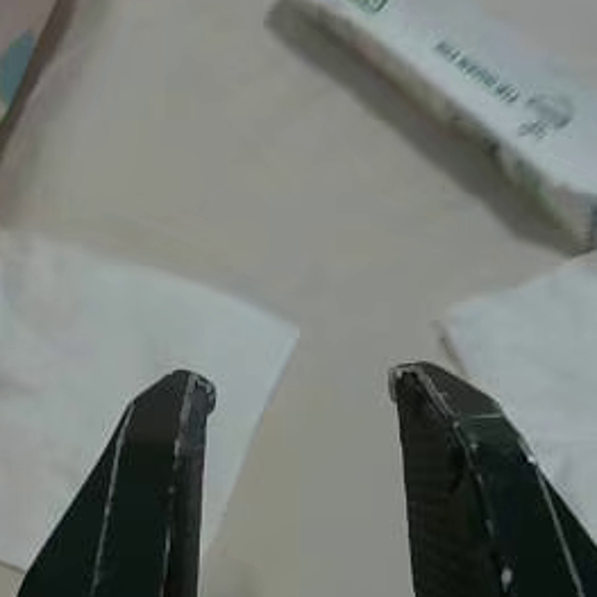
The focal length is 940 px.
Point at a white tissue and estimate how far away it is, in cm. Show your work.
Pixel: (32, 364)
Opposite edges: (8, 561), (138, 268)
Size in the image = √((138 − 8)² + (561 − 268)²) = 321 px
Physical size ≈ 9.5 cm
Depth = focal length × physical size / size in the image = 940 × 9.5 / 321 = 27.8 cm
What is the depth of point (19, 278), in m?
0.30
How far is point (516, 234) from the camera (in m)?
0.29
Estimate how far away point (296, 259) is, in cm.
29.3
